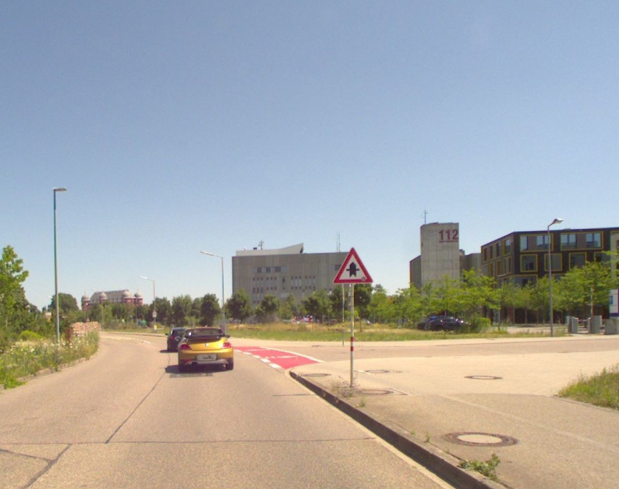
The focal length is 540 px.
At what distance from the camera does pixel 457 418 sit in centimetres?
770

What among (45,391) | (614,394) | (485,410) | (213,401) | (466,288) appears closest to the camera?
(485,410)

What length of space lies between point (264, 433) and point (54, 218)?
69.5 ft

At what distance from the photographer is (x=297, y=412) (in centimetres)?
882

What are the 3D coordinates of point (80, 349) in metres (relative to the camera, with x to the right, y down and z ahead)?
(-10.98, 4.79, 23.79)

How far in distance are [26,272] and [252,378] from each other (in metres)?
17.2

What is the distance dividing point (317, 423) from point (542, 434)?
284cm

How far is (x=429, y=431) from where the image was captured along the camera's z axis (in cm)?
675

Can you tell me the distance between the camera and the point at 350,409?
8857mm

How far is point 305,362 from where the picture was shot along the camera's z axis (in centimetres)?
1913

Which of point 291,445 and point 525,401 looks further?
point 525,401

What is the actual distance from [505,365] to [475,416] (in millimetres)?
8720

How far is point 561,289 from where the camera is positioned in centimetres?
7625

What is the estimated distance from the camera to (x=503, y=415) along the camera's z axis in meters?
7.85

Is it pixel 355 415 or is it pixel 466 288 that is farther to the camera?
pixel 466 288

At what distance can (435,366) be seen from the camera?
1556 centimetres

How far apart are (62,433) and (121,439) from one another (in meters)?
1.02

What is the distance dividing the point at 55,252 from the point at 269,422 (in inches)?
792

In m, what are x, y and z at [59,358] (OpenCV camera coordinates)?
(-9.21, 4.03, 18.11)

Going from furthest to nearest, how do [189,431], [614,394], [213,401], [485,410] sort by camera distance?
1. [213,401]
2. [614,394]
3. [485,410]
4. [189,431]

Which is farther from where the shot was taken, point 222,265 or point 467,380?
point 222,265

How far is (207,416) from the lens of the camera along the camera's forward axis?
26.9 ft

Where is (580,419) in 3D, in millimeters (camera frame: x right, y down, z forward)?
(3392, 2263, 7609)
